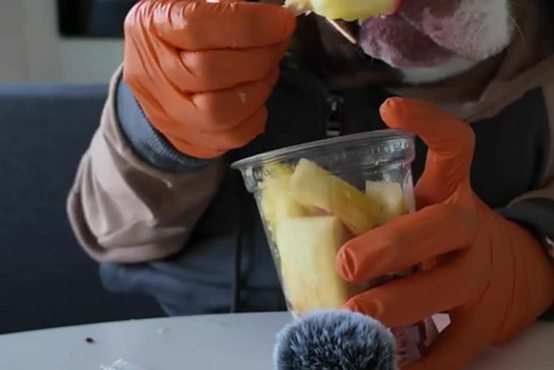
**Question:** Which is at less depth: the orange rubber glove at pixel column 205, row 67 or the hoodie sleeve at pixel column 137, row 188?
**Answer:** orange rubber glove

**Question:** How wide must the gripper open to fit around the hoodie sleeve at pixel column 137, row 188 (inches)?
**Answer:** 5.0

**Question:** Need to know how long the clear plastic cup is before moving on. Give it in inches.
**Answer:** 4.7

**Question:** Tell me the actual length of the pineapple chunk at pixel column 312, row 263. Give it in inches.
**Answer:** 1.8

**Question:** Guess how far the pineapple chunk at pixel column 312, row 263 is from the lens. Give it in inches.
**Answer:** 27.3

